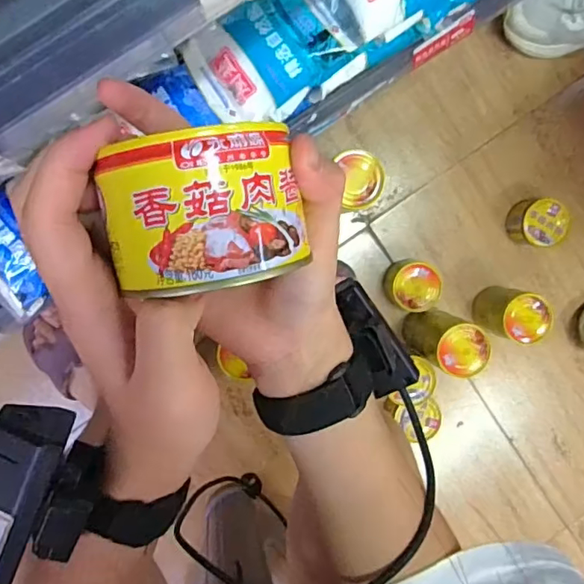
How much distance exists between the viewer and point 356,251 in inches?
31.27

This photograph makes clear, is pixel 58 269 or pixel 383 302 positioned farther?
pixel 383 302

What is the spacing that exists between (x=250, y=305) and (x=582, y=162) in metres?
0.77

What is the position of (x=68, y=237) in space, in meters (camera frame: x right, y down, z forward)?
(-0.074, -0.018, 0.175)

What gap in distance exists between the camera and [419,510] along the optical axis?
297 millimetres

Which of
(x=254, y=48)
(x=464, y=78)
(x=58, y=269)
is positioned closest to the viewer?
(x=58, y=269)

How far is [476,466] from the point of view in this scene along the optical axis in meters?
0.85

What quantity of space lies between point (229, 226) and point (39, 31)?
177mm

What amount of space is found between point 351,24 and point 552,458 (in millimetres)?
731

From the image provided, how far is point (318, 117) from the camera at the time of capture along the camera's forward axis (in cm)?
63.7

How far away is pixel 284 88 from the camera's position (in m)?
0.54

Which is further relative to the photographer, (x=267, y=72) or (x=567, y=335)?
(x=567, y=335)

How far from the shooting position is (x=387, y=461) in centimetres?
29.3

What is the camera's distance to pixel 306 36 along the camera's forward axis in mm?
520

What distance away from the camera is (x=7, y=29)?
25.8 cm

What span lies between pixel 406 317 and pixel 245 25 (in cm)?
46.4

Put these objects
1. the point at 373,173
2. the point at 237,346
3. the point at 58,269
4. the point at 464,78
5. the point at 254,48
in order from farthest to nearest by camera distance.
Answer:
the point at 464,78 → the point at 373,173 → the point at 254,48 → the point at 237,346 → the point at 58,269

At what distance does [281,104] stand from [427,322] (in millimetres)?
374

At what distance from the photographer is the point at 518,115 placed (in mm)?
810

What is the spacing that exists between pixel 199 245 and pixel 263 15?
0.44 metres

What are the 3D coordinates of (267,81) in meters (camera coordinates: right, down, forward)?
(-0.024, -0.213, 0.538)

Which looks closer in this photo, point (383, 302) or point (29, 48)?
point (29, 48)

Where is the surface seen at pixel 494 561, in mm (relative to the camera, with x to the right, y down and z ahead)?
(112, 150, 296)
